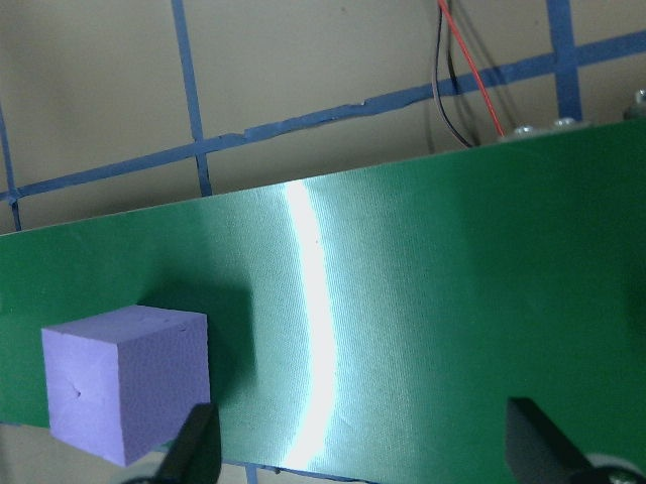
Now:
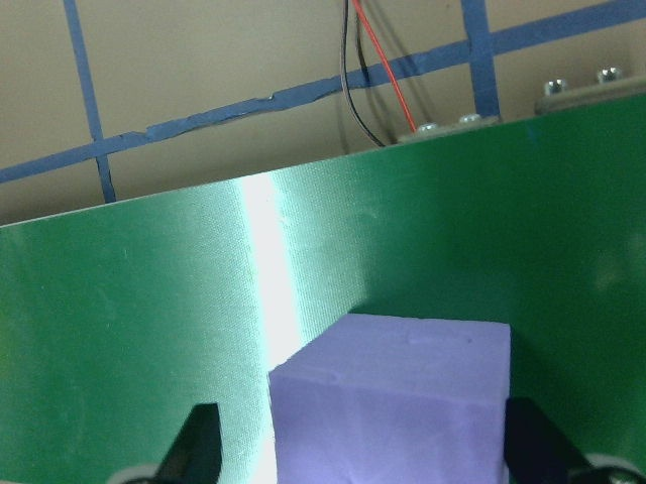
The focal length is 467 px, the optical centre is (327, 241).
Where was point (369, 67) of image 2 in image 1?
[458, 76]
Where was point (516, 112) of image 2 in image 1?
[599, 118]
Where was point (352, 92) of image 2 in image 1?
[442, 98]
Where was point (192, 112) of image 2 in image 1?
[287, 116]
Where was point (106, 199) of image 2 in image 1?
[203, 193]
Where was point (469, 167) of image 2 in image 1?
[565, 165]
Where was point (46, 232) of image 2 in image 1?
[164, 218]
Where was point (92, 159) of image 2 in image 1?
[192, 158]
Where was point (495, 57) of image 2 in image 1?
[579, 69]
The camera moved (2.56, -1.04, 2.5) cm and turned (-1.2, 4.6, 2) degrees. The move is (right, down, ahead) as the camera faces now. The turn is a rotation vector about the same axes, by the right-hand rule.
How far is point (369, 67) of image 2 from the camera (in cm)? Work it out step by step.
Match in image 1: (458, 76)
Lens distortion: small
Corrected for the turn = (458, 76) rotated by (1.2, -4.6, -2) degrees = (413, 64)
Parallax in x = 413 - 369 = 44 px
Pixels from centre = 413 - 327 = 86 px
Depth = (focal length * move right - pixels from centre * move ahead) / parallax = (467 * 2.56 - 86 * 2.5) / 44 = (1195.52 - 215) / 44 = 980.52 / 44 = 22.3 cm
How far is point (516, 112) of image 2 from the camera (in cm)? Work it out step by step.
Match in image 1: (599, 118)
Lens distortion: small
Corrected for the turn = (599, 118) rotated by (1.2, -4.6, -2) degrees = (548, 104)
Parallax in x = 548 - 516 = 32 px
Pixels from centre = 548 - 327 = 221 px
Depth = (focal length * move right - pixels from centre * move ahead) / parallax = (467 * 2.56 - 221 * 2.5) / 32 = (1195.52 - 552.5) / 32 = 643.02 / 32 = 20.1 cm
